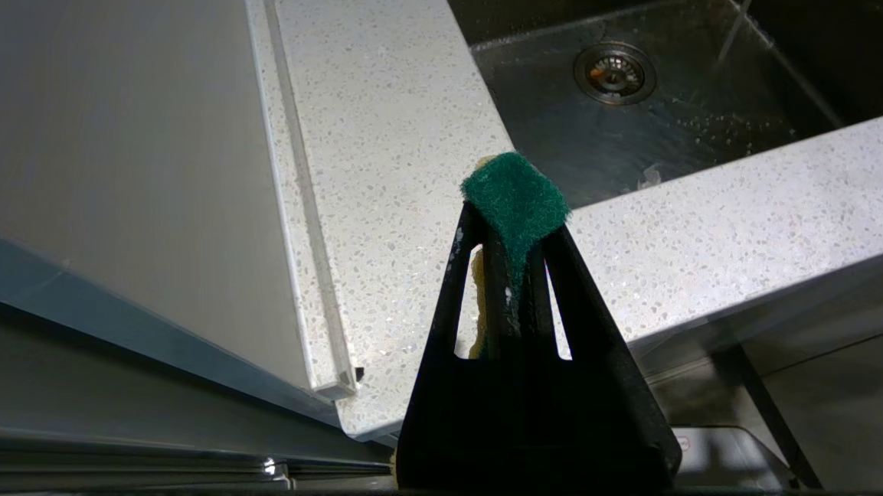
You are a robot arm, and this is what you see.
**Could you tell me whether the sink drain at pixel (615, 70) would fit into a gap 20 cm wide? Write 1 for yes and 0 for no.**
1

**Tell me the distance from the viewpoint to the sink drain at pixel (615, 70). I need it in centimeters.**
72.9

